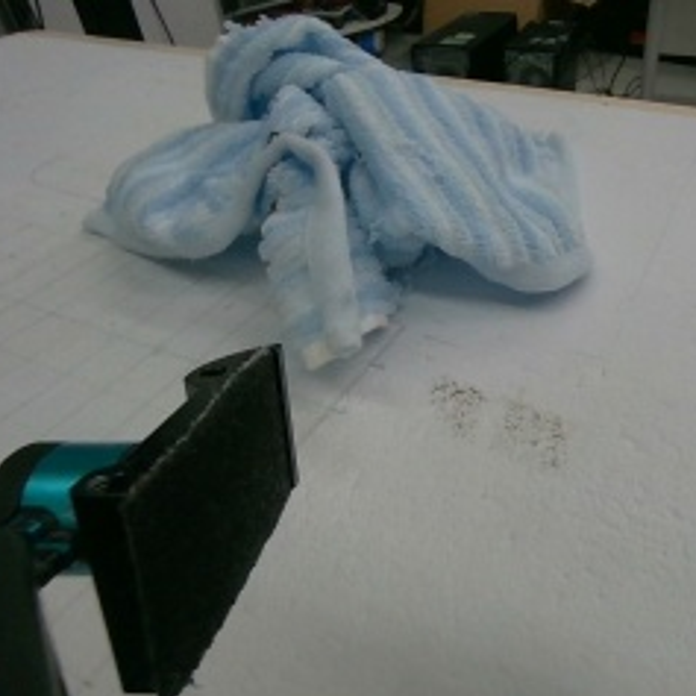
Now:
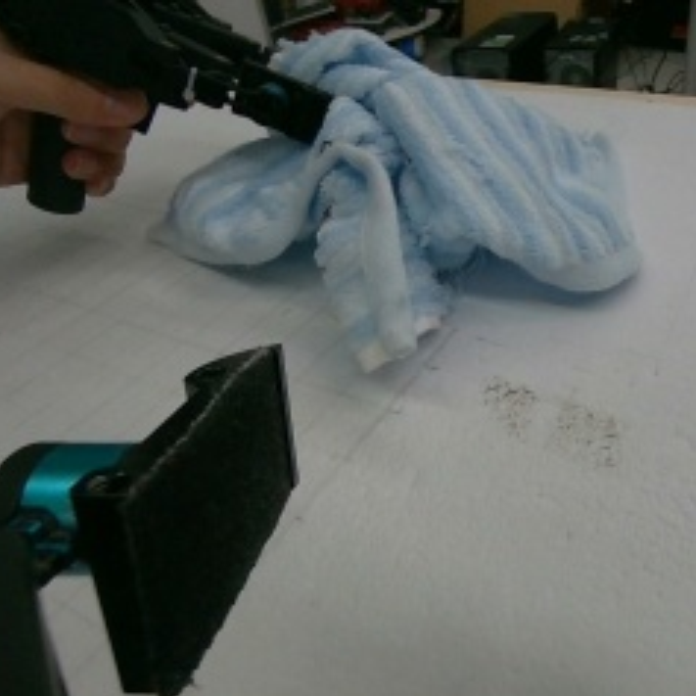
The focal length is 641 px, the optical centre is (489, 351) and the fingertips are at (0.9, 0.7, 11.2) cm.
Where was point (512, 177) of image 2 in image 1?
[463, 175]
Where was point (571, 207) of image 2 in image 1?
[523, 206]
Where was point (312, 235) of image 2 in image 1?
[257, 229]
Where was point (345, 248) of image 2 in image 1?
[290, 242]
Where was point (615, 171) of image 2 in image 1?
[568, 172]
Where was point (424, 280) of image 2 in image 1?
[372, 277]
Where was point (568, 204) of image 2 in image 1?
[520, 203]
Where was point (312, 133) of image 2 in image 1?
[259, 123]
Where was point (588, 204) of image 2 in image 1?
[540, 204]
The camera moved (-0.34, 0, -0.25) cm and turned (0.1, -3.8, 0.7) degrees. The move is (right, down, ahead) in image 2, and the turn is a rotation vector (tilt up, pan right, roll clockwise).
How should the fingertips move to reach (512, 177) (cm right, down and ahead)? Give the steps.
Same point in image 1: (463, 175)
Lens distortion: small
Corrected for the turn = (463, 175) rotated by (-0.1, 3.8, -0.7) degrees = (503, 176)
Shift in x = 503 - 512 = -9 px, too small to triangulate
Estimated depth ≈ 24.4 cm
Right of the camera = (x - centre x) * depth / focal length = (512 - 489) * 24.4 / 641 = 0.9 cm
Down from the camera = (y - centre y) * depth / focal length = (177 - 351) * 24.4 / 641 = -6.6 cm
Offset = (right, down, depth) - fingertips = (0.9, -6.6, 24.4) - (0.9, 0.7, 11.2) = (0.0, -7.3, 13.2) cm
Between the fingers? no
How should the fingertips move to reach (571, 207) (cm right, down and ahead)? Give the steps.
Same point in image 1: (523, 206)
Lens distortion: small
Corrected for the turn = (523, 206) rotated by (-0.1, 3.8, -0.7) degrees = (564, 206)
Shift in x = 564 - 571 = -7 px, too small to triangulate
Estimated depth ≈ 25.2 cm
Right of the camera = (x - centre x) * depth / focal length = (571 - 489) * 25.2 / 641 = 3.2 cm
Down from the camera = (y - centre y) * depth / focal length = (207 - 351) * 25.2 / 641 = -5.7 cm
Offset = (right, down, depth) - fingertips = (3.2, -5.7, 25.2) - (0.9, 0.7, 11.2) = (2.3, -6.4, 14.0) cm
Between the fingers? no
